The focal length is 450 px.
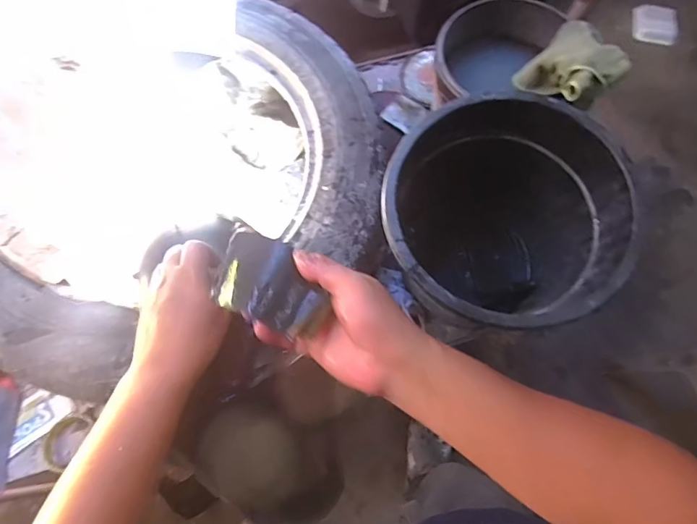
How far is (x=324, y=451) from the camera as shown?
0.511m

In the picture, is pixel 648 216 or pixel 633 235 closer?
pixel 633 235

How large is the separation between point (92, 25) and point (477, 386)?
0.795 meters

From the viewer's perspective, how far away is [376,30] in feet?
5.852

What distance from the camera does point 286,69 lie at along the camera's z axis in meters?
0.699

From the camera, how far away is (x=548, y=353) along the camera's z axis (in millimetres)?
1430

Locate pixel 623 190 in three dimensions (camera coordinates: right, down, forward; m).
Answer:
(0.340, -0.088, 0.553)

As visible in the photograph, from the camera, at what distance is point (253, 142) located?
0.828m

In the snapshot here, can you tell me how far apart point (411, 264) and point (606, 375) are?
116.7 centimetres

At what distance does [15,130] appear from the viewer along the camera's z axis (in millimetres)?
640

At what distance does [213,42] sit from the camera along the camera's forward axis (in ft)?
2.492

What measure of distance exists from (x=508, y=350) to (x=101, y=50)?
1368 mm

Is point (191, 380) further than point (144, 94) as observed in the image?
No

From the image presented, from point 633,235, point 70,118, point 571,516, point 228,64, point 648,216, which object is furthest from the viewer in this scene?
point 648,216

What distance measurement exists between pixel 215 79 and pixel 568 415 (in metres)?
0.748

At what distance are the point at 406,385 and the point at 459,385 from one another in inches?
1.58

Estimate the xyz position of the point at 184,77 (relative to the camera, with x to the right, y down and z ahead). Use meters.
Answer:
(-0.283, -0.320, 0.774)

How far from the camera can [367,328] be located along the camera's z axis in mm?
345

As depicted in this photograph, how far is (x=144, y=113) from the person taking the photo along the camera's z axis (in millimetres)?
758

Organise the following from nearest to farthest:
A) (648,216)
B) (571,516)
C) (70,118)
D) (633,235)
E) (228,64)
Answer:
(571,516) → (633,235) → (70,118) → (228,64) → (648,216)

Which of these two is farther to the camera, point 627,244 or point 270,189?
point 270,189

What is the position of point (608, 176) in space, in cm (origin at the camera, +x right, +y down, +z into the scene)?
(33.2, -10.9, 57.1)

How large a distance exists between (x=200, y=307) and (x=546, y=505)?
329 mm
